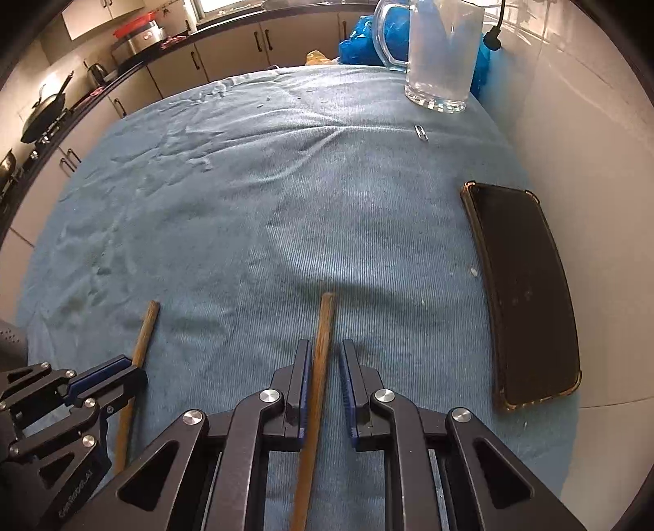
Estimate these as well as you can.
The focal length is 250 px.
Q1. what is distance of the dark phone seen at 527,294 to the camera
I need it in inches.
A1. It's roughly 4.8 inches from the lens.

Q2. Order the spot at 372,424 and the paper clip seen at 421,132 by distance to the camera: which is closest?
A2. the spot at 372,424

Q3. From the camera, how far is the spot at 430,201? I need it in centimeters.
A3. About 16.2 centimeters.

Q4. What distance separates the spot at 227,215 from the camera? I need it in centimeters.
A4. 17.1 centimeters.

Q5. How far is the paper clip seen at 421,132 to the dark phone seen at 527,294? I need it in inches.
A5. Looks like 6.8 inches.

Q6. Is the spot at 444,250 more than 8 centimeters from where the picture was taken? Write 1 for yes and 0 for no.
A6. 1

